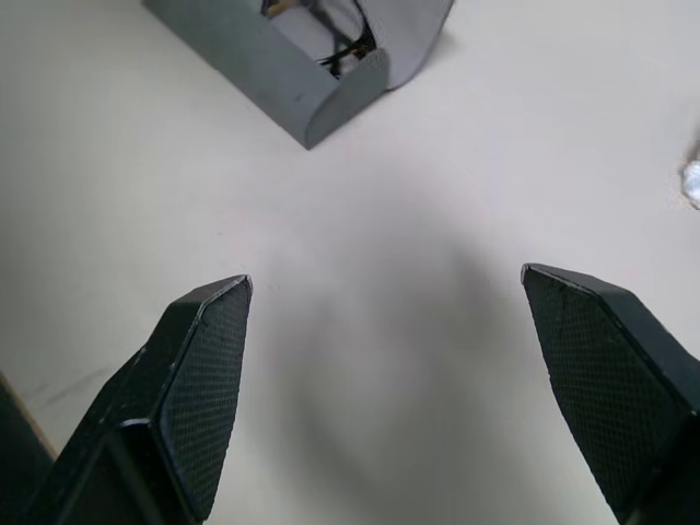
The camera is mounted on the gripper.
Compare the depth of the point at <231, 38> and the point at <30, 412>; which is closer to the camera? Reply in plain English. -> The point at <30, 412> is closer to the camera.
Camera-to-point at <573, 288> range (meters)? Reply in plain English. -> Its depth is about 0.080 m.
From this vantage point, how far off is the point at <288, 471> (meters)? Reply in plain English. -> It's 0.131 m away.
